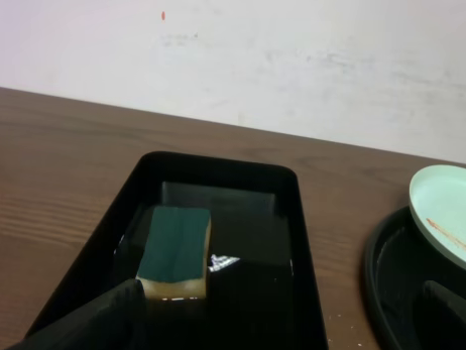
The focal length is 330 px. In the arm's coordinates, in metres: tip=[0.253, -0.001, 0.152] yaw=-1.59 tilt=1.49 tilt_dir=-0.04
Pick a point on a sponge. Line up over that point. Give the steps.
Sponge: at (171, 272)
Spot straight below the gripper: below the picture
Error right in the picture ≈ -0.064 m
Error up in the picture ≈ 0.126 m
Picture right, in the arm's axes = (cos(yaw), sin(yaw)) = (cos(-1.59), sin(-1.59)) = (-0.019, -1.000)
Picture up, in the arm's axes = (-sin(yaw), cos(yaw)) = (1.000, -0.019)
Move = error right × picture right + error up × picture up = -0.064 × (-0.019, -1.000) + 0.126 × (1.000, -0.019) = (0.127, 0.062) m
New position = tip + move = (0.253, -0.001) + (0.127, 0.062) = (0.380, 0.061) m
Length of the move = √(0.127² + 0.062²) = 0.141 m
Lined up already (within 0.02 m)? 0.141 ≥ 0.02, so no
